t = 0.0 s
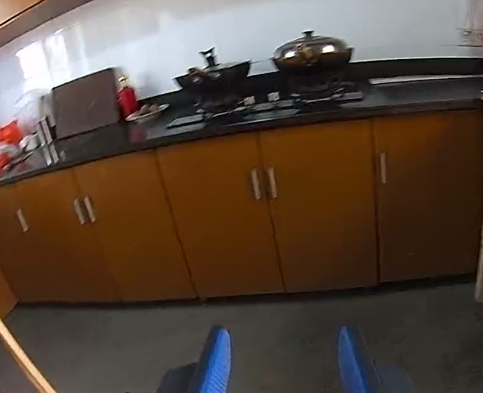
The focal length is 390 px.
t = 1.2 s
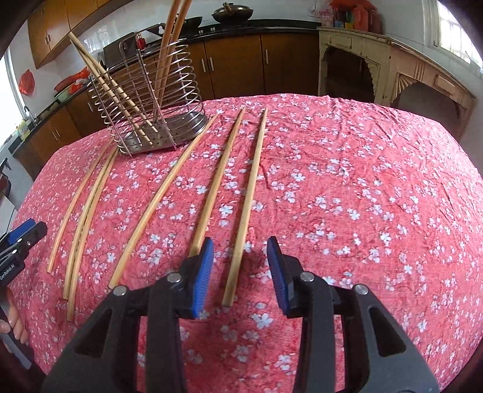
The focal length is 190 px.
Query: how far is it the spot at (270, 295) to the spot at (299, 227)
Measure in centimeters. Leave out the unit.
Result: 6
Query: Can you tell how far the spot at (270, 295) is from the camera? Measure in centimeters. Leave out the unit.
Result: 11
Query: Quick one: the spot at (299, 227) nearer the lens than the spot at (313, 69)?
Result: Yes
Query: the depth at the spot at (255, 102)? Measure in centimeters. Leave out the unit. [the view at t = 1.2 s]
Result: 28
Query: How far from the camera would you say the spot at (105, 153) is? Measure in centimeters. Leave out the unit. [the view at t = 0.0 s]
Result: 139
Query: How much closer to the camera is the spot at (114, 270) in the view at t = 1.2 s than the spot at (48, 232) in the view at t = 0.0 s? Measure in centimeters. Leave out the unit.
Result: 146
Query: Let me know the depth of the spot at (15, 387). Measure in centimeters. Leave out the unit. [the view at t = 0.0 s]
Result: 125
